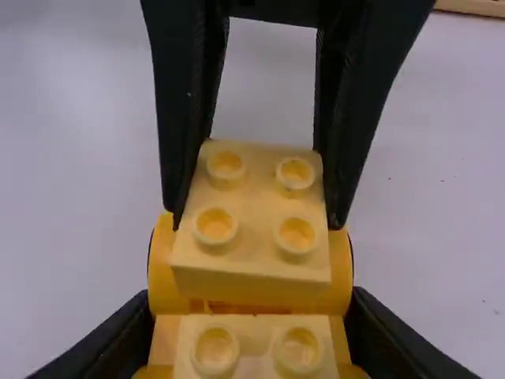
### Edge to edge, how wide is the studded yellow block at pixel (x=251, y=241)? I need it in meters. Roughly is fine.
~0.03 meters

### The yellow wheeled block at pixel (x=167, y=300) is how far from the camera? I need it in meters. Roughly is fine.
~0.07 meters

